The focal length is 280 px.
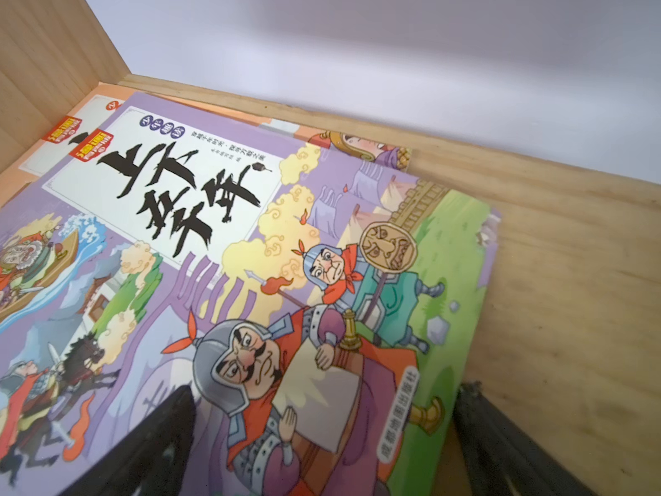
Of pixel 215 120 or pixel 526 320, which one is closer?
pixel 526 320

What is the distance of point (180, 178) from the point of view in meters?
0.142

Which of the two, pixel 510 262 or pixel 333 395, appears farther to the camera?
pixel 510 262

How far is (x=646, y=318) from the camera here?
10.9cm

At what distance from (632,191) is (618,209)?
14 millimetres

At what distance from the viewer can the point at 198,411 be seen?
0.298 ft

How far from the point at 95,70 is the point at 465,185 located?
10.25 inches

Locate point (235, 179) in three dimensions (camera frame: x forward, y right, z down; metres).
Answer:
(0.136, -0.047, -0.032)

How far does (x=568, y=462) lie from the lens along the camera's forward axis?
0.091 meters

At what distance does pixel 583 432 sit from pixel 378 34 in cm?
32.1

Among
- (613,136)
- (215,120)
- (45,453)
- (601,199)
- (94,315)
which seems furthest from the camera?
(613,136)

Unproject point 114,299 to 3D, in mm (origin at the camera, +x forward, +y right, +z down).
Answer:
(112, -88, 20)

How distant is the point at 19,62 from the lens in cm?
16.0

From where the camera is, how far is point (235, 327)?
10.2 centimetres

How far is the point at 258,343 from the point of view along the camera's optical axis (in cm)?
9.9

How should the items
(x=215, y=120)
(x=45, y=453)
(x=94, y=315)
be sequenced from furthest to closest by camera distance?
(x=215, y=120)
(x=94, y=315)
(x=45, y=453)

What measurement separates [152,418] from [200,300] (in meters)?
0.040

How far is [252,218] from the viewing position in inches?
4.89

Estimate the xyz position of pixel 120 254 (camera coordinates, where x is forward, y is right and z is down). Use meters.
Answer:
(0.122, -0.094, 0.003)

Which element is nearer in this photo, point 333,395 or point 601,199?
point 333,395

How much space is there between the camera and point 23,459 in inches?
3.42

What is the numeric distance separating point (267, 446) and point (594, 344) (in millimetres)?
119

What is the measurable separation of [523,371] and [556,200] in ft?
0.258
